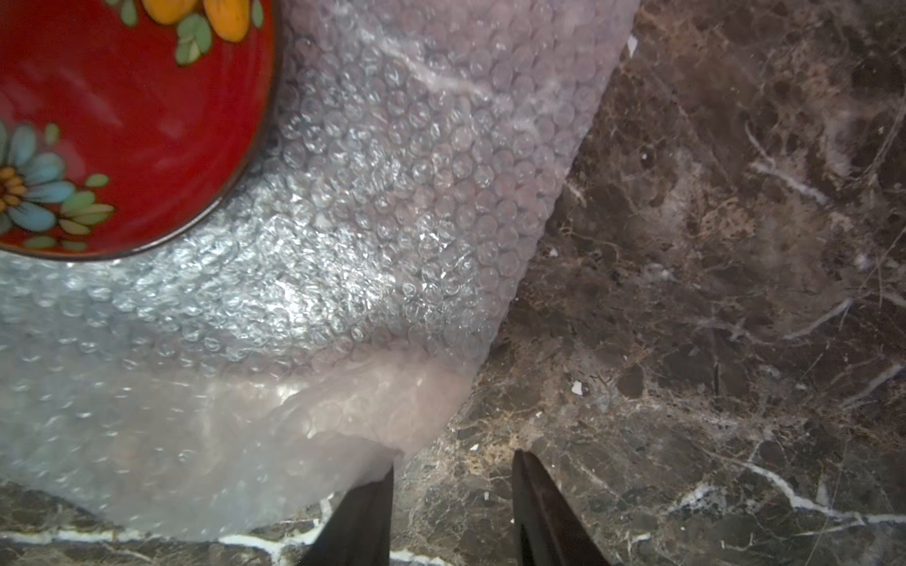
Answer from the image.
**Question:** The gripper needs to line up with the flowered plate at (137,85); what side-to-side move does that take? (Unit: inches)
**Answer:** 5.0 left

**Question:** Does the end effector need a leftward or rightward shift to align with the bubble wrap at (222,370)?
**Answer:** left

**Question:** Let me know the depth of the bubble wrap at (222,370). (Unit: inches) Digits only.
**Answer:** 5.8

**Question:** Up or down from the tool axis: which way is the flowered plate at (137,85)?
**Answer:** up

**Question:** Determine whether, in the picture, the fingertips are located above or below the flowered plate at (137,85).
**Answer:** below

